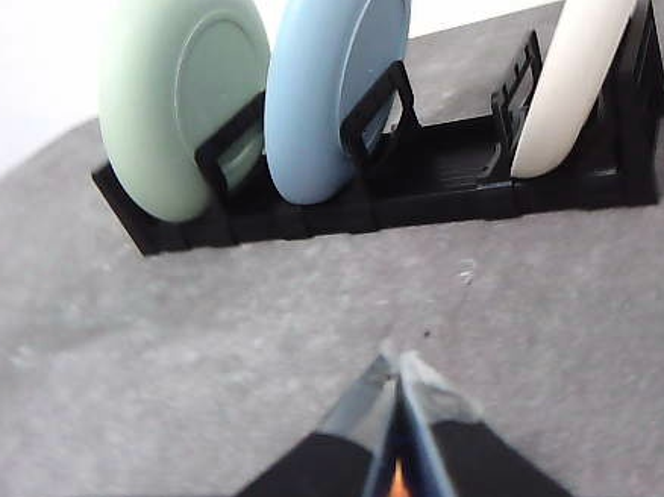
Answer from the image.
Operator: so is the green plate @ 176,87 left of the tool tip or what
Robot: yep
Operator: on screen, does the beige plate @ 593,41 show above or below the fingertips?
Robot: above
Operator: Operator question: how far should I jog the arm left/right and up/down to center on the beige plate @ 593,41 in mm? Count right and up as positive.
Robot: [+88, +43]
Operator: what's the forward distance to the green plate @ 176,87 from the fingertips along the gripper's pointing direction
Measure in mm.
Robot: 336
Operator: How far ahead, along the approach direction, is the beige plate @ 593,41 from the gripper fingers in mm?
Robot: 206
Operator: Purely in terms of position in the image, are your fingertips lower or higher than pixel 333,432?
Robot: higher
